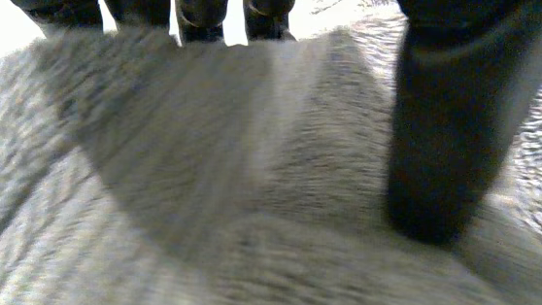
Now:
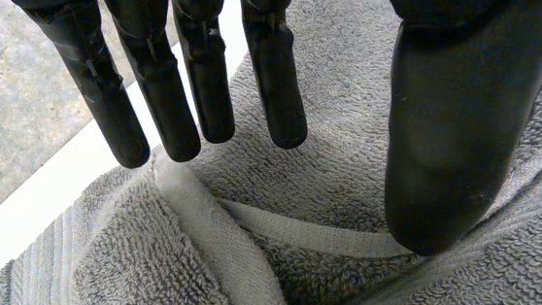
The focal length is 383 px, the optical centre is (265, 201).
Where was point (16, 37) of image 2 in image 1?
out of view
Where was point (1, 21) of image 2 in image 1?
out of view
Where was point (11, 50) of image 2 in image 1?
out of view
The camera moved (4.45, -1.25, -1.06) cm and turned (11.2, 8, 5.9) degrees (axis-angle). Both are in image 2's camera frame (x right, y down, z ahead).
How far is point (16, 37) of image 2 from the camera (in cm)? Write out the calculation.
In image 1: out of view, so can't triangulate
Depth by eye: about 53.3 cm
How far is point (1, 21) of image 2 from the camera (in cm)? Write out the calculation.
In image 1: out of view, so can't triangulate
Depth by eye: about 51.9 cm
